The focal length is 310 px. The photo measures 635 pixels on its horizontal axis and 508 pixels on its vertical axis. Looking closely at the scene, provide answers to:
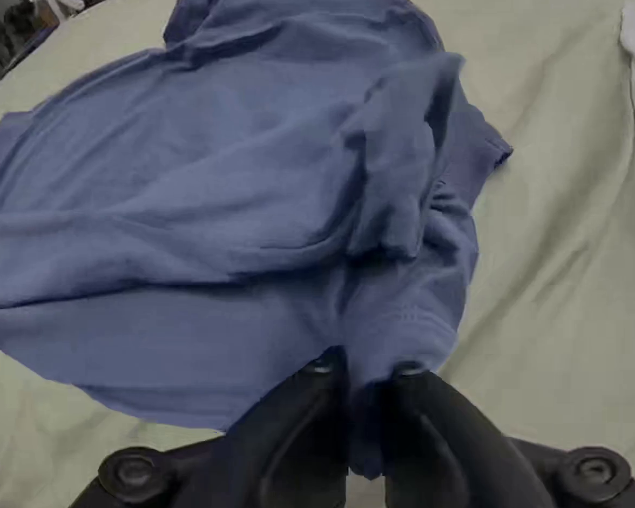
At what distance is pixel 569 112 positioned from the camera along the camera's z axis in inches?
4.97

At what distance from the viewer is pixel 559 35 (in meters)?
0.15

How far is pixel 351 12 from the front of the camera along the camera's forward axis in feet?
0.61

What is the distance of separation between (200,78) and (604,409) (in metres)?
0.35

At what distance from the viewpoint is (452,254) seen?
155mm

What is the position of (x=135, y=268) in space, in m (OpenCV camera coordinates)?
(-0.135, 0.014, 0.205)

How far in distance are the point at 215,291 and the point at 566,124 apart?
239mm

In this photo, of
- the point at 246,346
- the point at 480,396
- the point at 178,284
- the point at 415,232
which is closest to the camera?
the point at 480,396

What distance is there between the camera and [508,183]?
0.12m

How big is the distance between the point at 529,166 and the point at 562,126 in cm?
4.3

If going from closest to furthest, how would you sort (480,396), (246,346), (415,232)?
(480,396) < (415,232) < (246,346)

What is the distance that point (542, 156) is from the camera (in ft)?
0.40

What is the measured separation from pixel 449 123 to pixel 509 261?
0.361 ft

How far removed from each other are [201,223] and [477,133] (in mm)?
186

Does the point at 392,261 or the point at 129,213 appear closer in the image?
the point at 392,261

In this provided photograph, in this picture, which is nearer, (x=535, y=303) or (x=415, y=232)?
(x=535, y=303)

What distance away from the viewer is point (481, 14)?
177mm

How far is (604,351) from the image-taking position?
0.284 ft

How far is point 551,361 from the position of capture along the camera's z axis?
0.307 feet

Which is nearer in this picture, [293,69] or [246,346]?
[246,346]

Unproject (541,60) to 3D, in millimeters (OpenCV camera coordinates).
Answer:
(155, -134, 145)

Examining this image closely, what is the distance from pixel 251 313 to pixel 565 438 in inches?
6.84

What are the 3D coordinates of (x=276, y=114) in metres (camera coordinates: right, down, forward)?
(-0.034, -0.106, 0.221)
